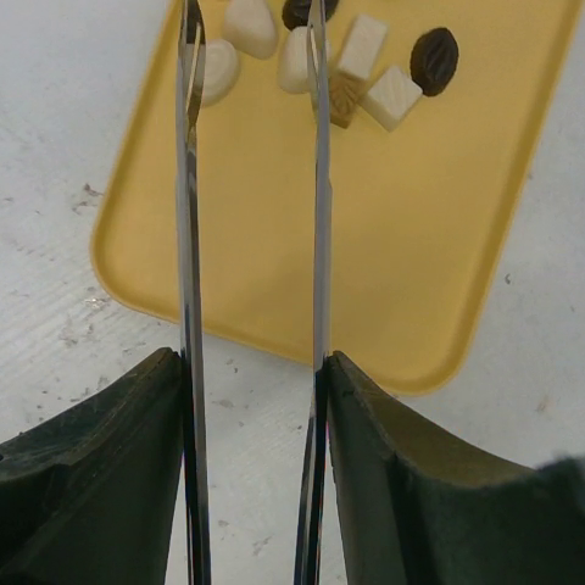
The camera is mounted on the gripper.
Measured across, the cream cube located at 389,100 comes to 2.8 cm.
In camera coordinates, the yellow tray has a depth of 30.9 cm.
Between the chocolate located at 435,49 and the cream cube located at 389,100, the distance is 3.9 cm.
